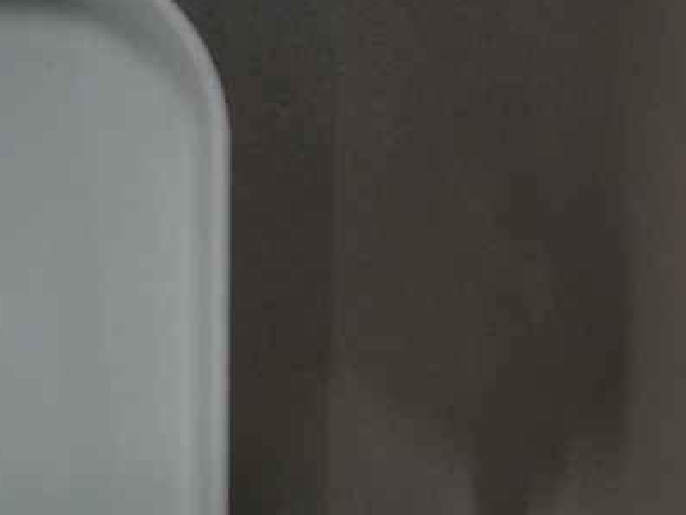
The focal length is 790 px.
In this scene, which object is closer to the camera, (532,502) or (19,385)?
(19,385)

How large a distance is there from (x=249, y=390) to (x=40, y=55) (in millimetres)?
78

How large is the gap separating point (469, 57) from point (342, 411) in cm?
7.6

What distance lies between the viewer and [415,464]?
169mm

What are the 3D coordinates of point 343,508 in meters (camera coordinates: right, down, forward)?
(0.000, 0.053, 0.167)

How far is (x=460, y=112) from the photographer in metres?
0.16

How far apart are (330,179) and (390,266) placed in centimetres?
2.2

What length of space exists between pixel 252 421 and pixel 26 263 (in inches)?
2.18

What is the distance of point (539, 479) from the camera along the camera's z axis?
0.570 ft

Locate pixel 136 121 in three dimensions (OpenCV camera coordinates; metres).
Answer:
(-0.040, -0.027, 0.152)

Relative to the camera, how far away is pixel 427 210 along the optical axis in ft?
0.54

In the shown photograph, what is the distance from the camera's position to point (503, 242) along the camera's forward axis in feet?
0.55

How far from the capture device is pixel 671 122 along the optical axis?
17.0cm

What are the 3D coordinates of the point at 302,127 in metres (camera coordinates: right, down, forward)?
(-0.008, -0.026, 0.157)

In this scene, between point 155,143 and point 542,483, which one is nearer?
point 155,143

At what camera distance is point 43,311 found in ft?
0.50

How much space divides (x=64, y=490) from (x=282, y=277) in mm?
62

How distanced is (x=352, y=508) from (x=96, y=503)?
53mm

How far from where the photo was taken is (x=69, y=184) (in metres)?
0.15

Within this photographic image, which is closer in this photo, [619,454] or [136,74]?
[136,74]

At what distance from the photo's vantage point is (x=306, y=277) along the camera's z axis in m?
0.16
